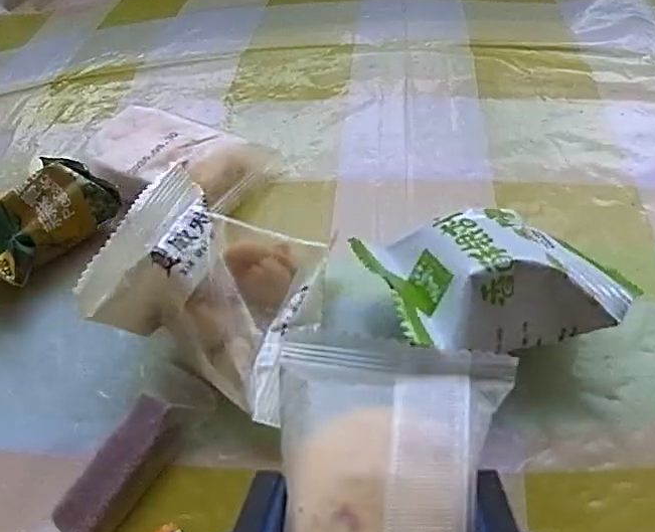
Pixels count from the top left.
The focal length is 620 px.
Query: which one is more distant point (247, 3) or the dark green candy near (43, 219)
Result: Point (247, 3).
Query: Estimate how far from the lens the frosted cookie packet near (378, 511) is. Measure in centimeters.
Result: 9.9 centimeters.
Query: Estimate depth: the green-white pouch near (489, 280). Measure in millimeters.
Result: 146 millimeters.
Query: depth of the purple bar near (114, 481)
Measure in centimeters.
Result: 14.5 centimeters.
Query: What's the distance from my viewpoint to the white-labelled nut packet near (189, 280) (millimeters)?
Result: 157 millimeters.
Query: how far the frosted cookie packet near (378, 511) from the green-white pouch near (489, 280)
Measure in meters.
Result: 0.068 meters.
